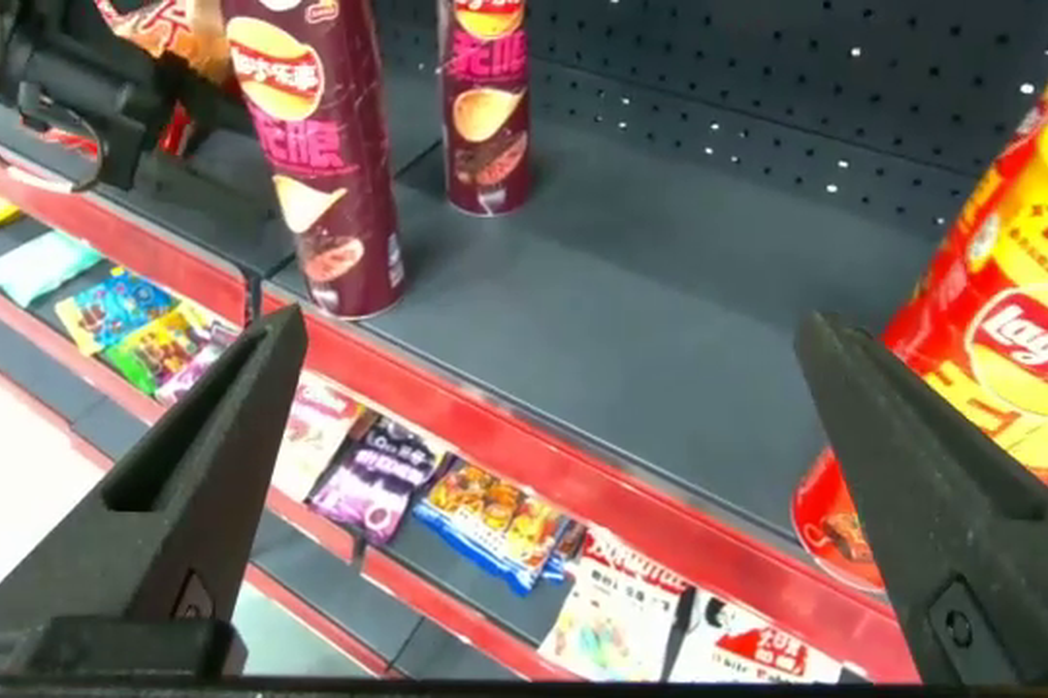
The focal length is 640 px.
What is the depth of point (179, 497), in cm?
7.9
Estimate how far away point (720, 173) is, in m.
0.512
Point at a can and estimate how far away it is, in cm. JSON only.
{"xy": [303, 49], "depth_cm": 27.7}
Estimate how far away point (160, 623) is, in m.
0.065
